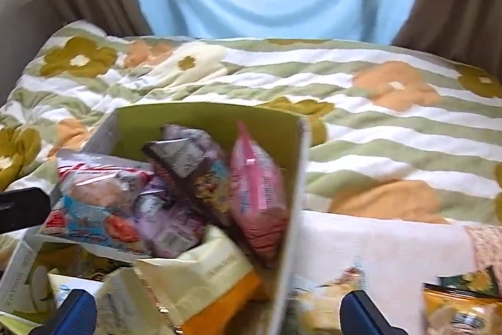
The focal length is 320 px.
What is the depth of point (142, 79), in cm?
106.9
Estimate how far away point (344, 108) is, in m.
0.81
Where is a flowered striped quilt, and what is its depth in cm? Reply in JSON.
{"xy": [420, 137], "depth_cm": 70.3}
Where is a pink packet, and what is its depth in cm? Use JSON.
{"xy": [260, 206], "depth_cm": 30.4}
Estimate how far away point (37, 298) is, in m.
0.30
